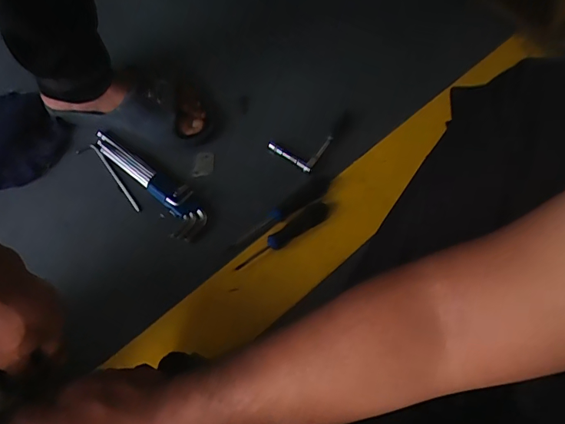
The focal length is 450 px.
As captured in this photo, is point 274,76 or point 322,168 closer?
point 274,76

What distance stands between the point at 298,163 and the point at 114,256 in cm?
29.2

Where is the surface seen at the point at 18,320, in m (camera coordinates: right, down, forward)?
(-0.196, 0.080, 0.329)

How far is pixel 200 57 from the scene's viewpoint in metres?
0.73

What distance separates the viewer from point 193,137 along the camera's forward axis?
0.68 metres

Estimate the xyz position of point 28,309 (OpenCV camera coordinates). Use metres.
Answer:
(-0.189, 0.073, 0.332)

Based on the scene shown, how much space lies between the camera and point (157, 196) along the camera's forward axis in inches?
24.65

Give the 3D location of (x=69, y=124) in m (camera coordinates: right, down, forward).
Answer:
(-0.328, -0.135, 0.686)

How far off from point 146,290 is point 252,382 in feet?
0.96

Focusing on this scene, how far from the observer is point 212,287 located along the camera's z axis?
59.1cm

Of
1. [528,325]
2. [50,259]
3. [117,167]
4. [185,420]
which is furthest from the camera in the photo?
[117,167]

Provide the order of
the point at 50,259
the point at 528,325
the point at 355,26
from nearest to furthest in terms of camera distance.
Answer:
the point at 528,325
the point at 355,26
the point at 50,259

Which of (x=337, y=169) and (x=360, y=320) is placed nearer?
(x=360, y=320)

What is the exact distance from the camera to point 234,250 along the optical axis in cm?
63.3

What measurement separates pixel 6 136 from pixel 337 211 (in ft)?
1.70

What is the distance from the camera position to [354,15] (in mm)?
415

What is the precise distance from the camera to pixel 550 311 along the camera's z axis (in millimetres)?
259

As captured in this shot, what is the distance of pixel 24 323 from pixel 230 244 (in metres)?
0.32

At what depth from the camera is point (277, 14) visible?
0.53 m

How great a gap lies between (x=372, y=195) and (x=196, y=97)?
1.020 feet

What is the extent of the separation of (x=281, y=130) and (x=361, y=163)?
0.18 meters

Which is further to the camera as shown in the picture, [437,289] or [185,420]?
[185,420]

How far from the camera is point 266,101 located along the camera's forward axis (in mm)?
748
